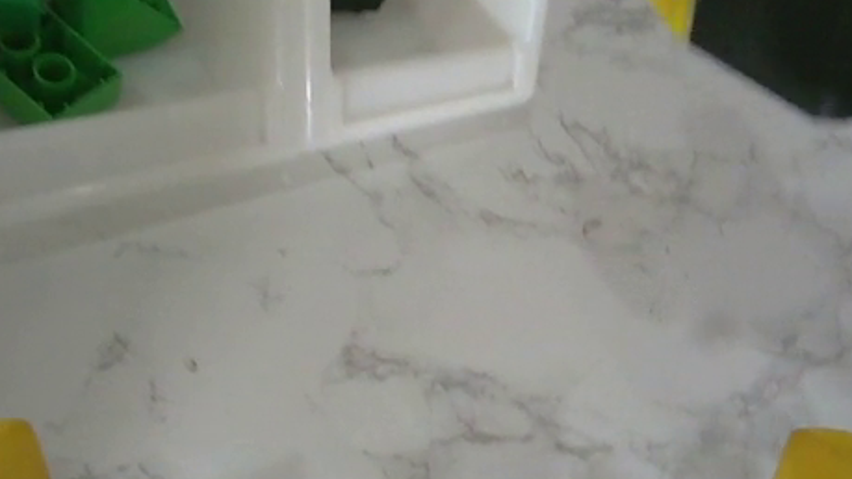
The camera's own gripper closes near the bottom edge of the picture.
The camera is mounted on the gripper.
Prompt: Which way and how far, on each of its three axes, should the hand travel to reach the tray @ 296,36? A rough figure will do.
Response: 2 inches left / 0 inches up / 7 inches forward

